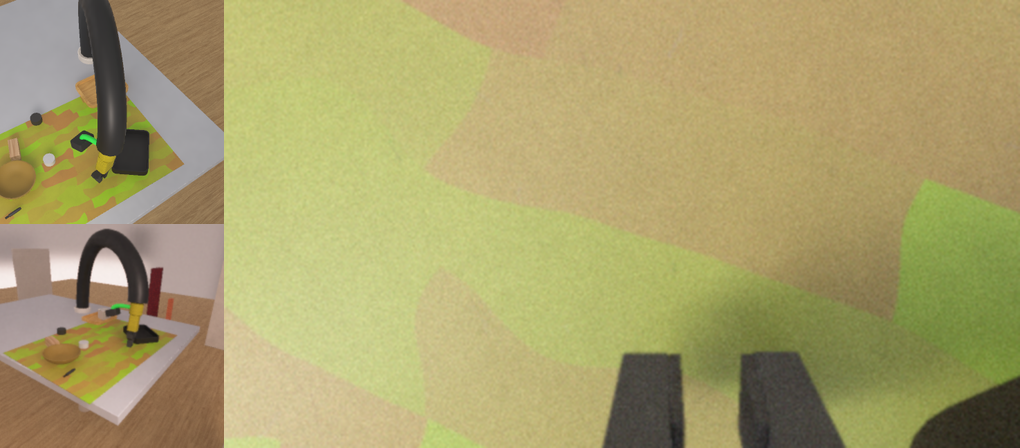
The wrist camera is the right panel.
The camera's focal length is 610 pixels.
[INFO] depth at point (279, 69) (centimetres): 12.1
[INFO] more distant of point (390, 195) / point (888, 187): point (390, 195)
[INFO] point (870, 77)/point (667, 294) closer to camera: point (870, 77)
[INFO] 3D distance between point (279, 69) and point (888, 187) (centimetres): 11.6
